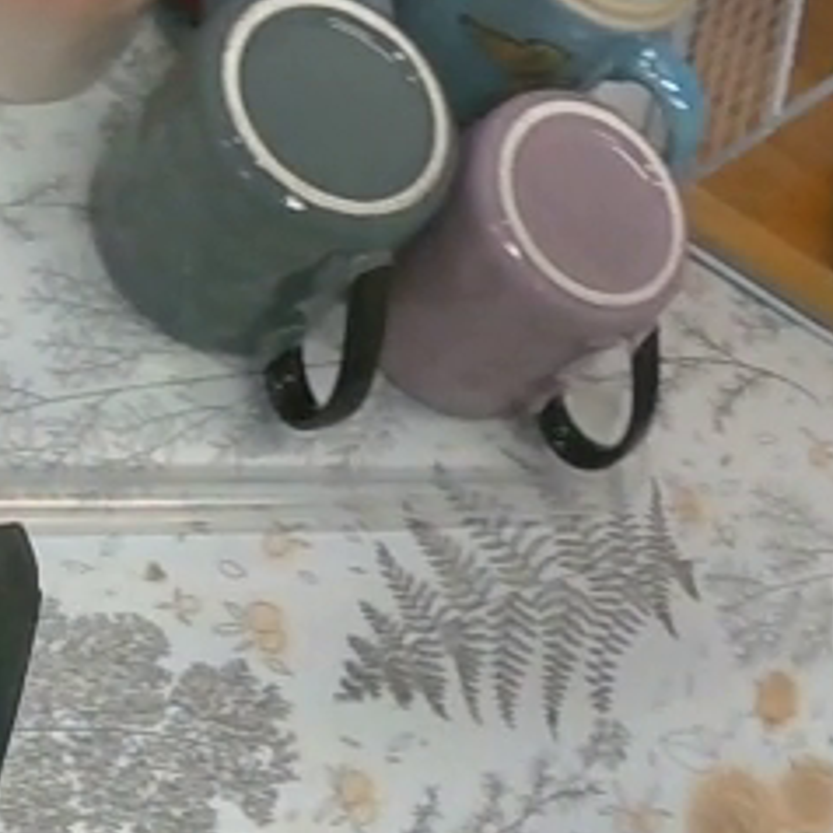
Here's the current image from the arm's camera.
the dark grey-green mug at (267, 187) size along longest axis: 4.5 inches
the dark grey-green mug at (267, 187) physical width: 3.2 inches
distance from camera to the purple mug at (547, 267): 16.2 inches
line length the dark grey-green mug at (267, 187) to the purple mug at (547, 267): 3.6 inches
